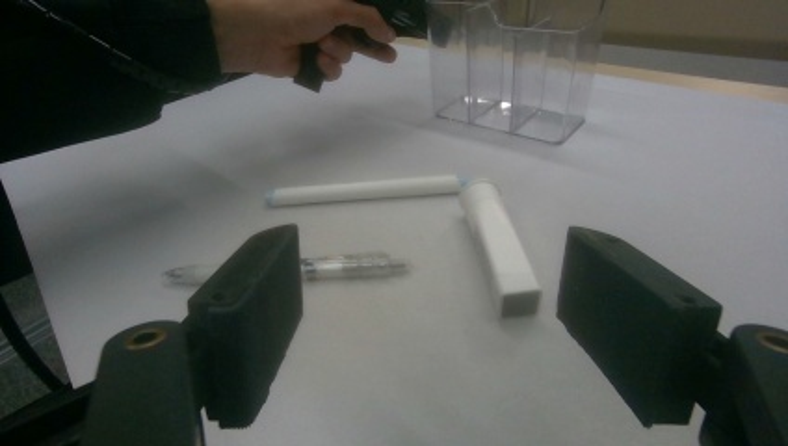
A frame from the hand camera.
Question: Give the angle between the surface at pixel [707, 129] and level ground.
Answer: 0 degrees.

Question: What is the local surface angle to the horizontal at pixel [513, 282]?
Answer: 5 degrees.

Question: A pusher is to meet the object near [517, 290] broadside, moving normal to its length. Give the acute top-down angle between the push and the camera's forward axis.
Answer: 85 degrees.

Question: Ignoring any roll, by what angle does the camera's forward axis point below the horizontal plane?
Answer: 38 degrees.

